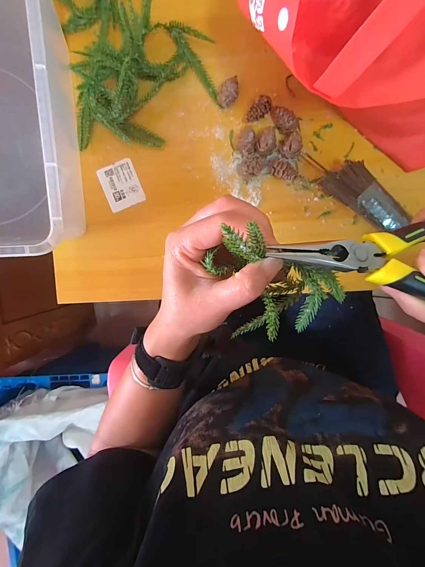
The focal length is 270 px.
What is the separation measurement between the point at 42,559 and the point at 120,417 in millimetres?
102

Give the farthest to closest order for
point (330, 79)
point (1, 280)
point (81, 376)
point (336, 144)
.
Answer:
1. point (81, 376)
2. point (1, 280)
3. point (336, 144)
4. point (330, 79)

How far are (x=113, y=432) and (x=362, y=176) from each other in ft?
1.28

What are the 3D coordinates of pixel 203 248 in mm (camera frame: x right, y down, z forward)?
(-6, -22, 167)

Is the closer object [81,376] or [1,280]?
[1,280]

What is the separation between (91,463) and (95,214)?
284mm

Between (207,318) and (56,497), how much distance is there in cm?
21.2

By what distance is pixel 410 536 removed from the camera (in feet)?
0.88

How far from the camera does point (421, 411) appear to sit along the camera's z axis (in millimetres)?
383

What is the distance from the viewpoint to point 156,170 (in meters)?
0.35

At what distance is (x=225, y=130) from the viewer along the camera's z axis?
340 mm

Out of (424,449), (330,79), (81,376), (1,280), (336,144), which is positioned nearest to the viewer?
(424,449)

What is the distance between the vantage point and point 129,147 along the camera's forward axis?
34.5 centimetres

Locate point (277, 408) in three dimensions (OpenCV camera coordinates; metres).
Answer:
(0.053, 0.102, 0.220)

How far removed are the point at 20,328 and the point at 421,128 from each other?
735 millimetres

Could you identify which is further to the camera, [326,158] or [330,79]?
[326,158]

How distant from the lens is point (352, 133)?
33.1 centimetres

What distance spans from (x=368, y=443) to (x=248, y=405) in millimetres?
87

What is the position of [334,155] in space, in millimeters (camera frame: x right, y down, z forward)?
(153, -161, 337)

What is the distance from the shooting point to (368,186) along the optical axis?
315 mm

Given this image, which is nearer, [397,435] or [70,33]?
[397,435]

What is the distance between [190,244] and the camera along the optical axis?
16.7cm

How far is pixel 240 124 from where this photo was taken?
0.34 metres
